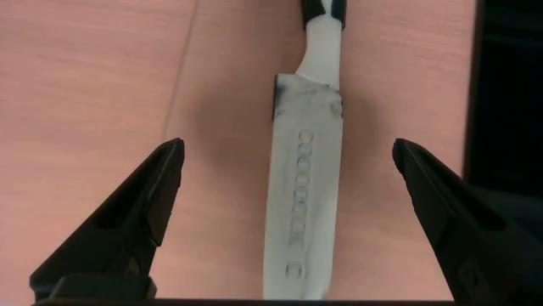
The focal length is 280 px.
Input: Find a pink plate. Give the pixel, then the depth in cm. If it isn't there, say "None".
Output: None
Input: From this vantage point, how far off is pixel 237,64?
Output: Roughly 20.9 centimetres
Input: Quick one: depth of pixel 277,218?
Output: Roughly 17.5 centimetres
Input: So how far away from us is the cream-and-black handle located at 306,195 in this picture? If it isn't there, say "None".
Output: Roughly 17.5 centimetres
